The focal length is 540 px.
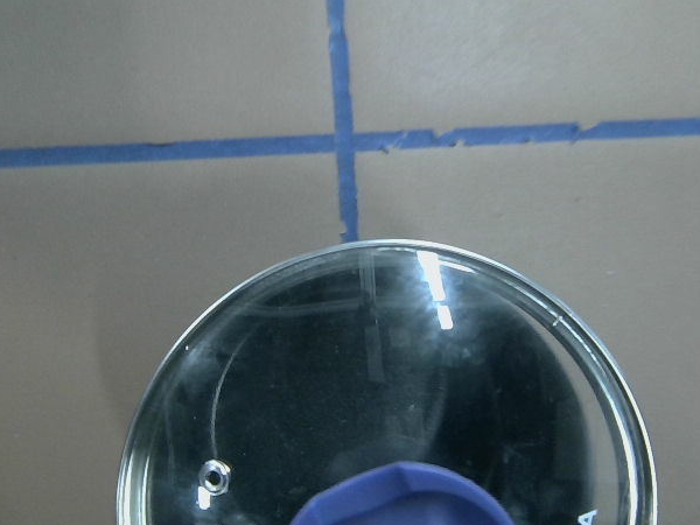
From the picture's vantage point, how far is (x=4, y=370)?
0.282 metres

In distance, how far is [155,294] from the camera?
286 millimetres

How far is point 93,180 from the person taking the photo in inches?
11.33

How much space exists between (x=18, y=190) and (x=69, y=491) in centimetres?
15.9

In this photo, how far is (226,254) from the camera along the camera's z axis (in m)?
0.289

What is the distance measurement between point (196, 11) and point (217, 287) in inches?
5.82

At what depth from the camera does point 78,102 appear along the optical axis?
0.289m

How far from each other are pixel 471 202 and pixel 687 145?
0.413 ft

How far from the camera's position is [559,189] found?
0.970 feet

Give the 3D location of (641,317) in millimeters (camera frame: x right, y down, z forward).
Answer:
(160, 30, 295)

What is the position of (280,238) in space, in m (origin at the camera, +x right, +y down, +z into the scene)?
(-0.037, -0.013, 0.290)

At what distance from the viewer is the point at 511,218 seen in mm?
294

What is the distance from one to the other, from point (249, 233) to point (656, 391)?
0.781 ft

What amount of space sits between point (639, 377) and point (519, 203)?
0.116 m

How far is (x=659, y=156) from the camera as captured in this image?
298mm

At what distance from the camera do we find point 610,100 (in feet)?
0.978

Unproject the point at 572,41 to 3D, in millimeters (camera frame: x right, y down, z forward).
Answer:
(122, -121, 298)

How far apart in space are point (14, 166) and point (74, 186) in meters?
0.033
